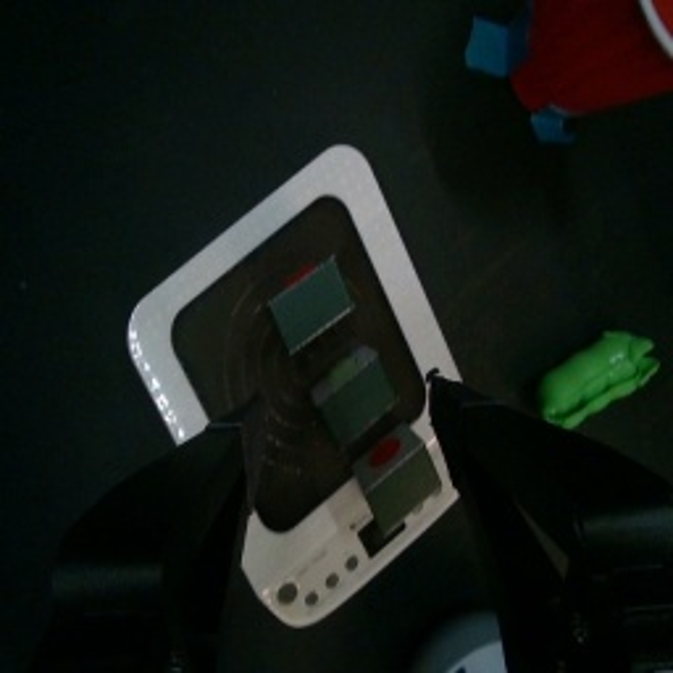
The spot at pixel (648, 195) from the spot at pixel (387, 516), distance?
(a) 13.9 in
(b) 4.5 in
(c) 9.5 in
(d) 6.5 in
c
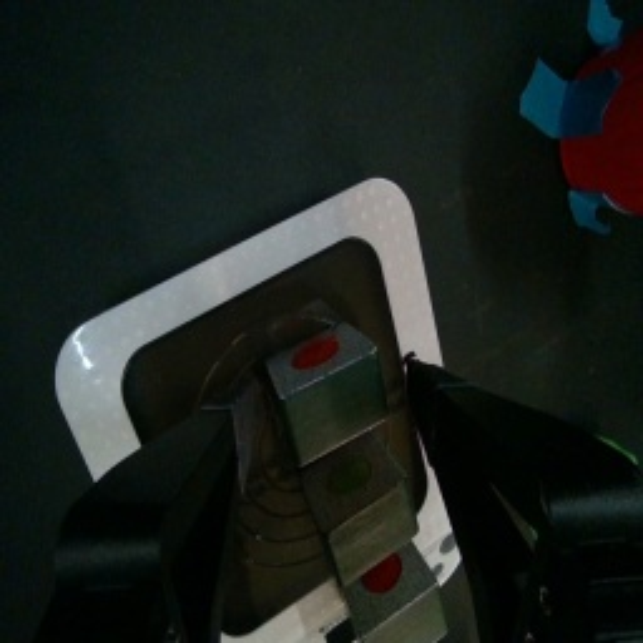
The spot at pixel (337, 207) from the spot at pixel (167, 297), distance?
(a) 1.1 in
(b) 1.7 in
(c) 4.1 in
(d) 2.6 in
d
